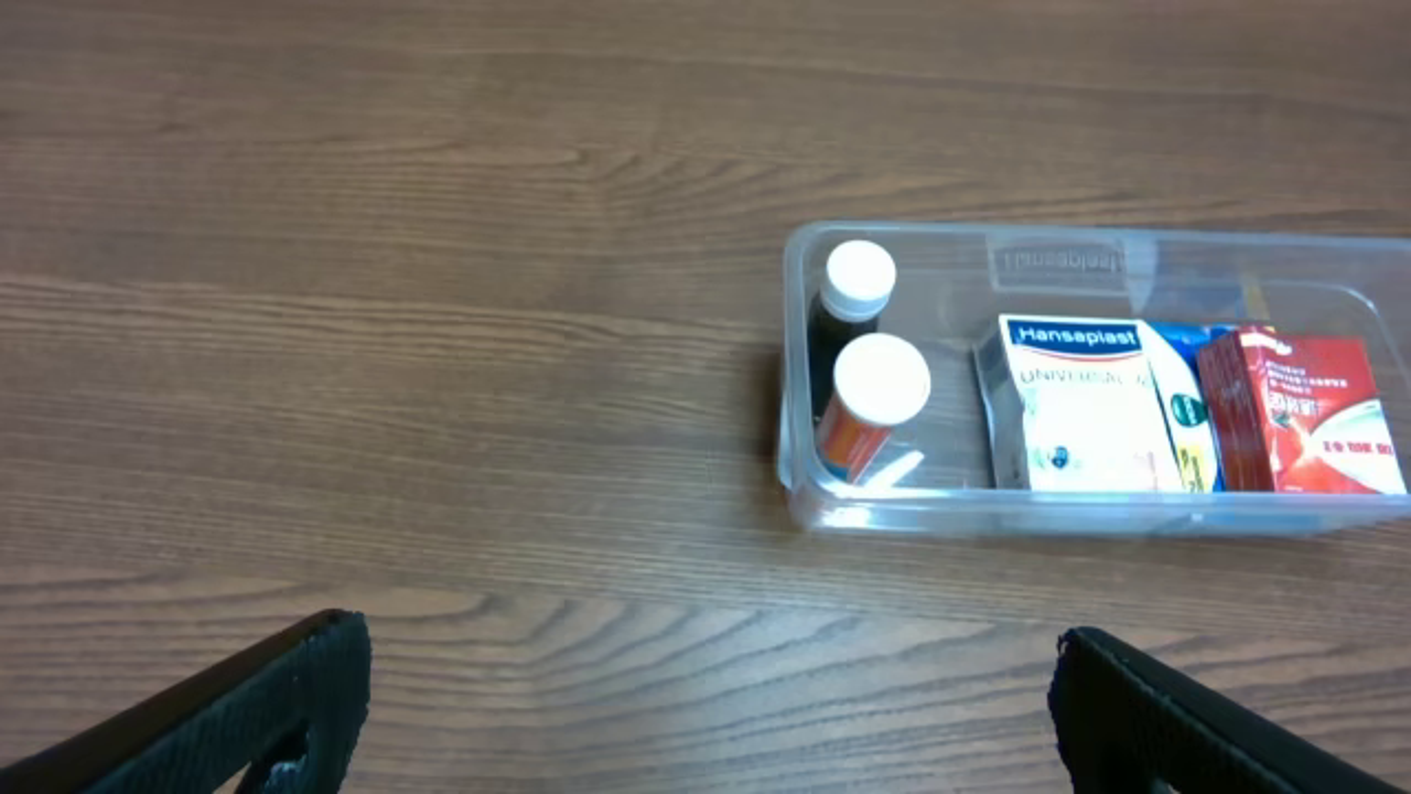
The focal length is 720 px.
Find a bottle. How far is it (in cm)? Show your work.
Location: (878, 371)
Endpoints: (834, 373), (892, 428)
Apparent size = √((892 - 834)² + (428 - 373)²) = 80 px
Real size ≈ 2.7 cm
Distance from the camera = focal length · real size / apparent size = 720 · 2.7 / 80 = 24.3 cm
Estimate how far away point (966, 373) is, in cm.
41.3
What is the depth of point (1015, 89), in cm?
50.8
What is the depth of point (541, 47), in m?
0.501
